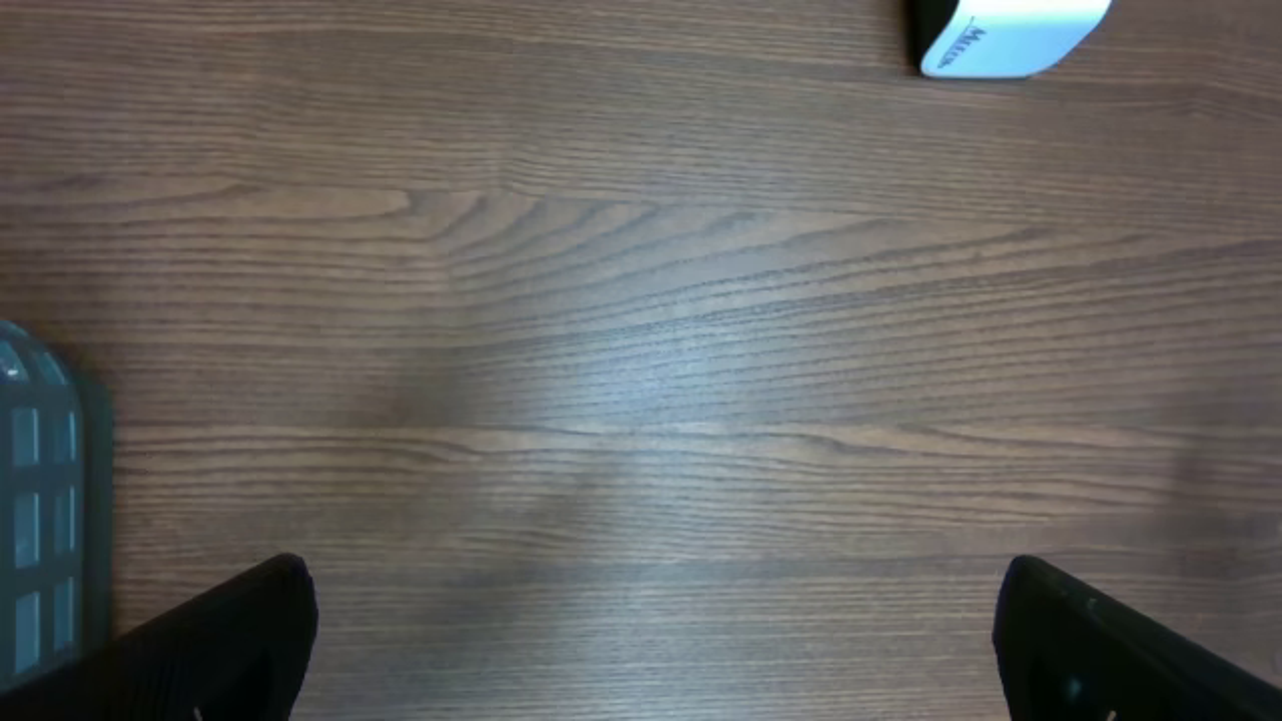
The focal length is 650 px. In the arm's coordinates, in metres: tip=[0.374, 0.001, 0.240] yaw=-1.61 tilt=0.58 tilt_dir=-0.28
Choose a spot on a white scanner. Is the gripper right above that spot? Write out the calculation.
White scanner: at (986, 39)
Spot straight below the gripper: (569, 479)
Error right in the picture ~ 0.221 m
Error up in the picture ~ 0.240 m
Picture right, in the arm's axes = (cos(yaw), sin(yaw)) = (cos(-1.61), sin(-1.61)) = (-0.039, -0.999)
Picture up, in the arm's axes = (-sin(yaw), cos(yaw)) = (0.999, -0.039)
Move = error right * picture right + error up * picture up = 0.221 * (-0.039, -0.999) + 0.240 * (0.999, -0.039) = (0.231, -0.230) m
Target = tip + move = (0.374, 0.001) + (0.231, -0.230) = (0.605, -0.229) m
Distance to move = sqrt(0.231**2 + (-0.230)**2) = 0.326 m
Lined up (within 0.02 m)? 0.326 >= 0.02, so no
